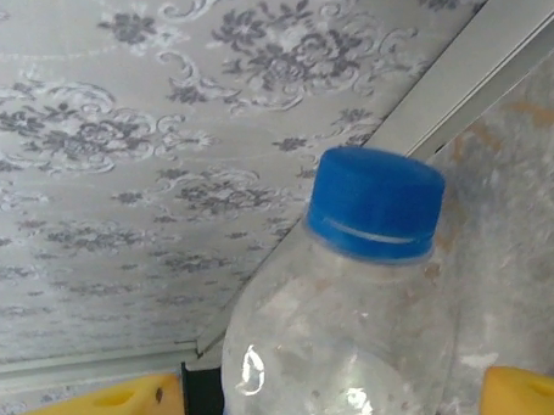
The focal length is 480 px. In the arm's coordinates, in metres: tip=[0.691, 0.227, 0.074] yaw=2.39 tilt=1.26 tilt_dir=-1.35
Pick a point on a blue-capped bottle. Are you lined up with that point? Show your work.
Blue-capped bottle: at (343, 336)
Where the gripper would land, going straight down: (511, 371)
Offset right in the image ≈ -0.007 m
Offset up in the image ≈ 0.009 m
Image right, in the arm's axes = (cos(yaw), sin(yaw)) = (cos(2.39), sin(2.39)) = (-0.731, 0.683)
Image up, in the arm's axes = (-sin(yaw), cos(yaw)) = (-0.683, -0.731)
Move = offset right × image right + offset up × image up = -0.007 × (-0.731, 0.683) + 0.009 × (-0.683, -0.731) = (-0.001, -0.011) m
Target = tip + move = (0.691, 0.227) + (-0.001, -0.011) = (0.690, 0.216) m
Distance to move = √((-0.001)² + (-0.011)²) = 0.011 m
Lined up (within 0.02 m)? 0.011 < 0.02, so yes
